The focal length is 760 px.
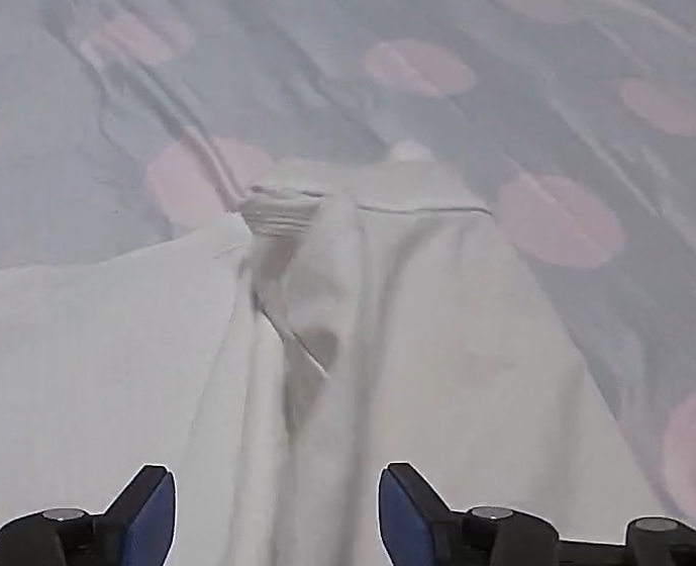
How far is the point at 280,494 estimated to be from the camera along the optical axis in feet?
0.805

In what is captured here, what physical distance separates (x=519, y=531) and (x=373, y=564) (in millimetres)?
140

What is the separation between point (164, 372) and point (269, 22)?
30.2 centimetres

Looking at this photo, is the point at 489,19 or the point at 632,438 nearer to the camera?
the point at 632,438

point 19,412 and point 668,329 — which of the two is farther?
point 668,329

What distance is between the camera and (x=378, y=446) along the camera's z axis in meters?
0.263

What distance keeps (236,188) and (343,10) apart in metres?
0.225

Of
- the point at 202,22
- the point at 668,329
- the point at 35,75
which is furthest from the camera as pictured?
the point at 202,22

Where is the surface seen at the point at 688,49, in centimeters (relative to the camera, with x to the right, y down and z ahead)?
(29.2, -19.7, 56.9)

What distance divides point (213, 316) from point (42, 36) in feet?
0.922

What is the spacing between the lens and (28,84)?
408mm

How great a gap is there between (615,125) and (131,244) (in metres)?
0.311

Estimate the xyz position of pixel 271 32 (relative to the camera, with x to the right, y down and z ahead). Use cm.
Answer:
(-4.9, -16.7, 47.9)

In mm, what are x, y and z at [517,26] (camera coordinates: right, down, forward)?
(131, -194, 538)

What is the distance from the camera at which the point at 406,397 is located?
0.918 ft

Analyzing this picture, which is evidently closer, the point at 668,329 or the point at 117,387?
the point at 117,387

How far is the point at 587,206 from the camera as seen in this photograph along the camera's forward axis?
38.8 cm

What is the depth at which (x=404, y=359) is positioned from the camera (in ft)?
0.950

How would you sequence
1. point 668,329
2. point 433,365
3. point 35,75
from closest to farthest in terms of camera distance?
point 433,365 < point 668,329 < point 35,75

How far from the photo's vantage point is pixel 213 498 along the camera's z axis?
0.788ft

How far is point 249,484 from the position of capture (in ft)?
0.805

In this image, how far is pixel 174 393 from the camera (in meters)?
0.265

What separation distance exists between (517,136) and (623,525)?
24.5 cm
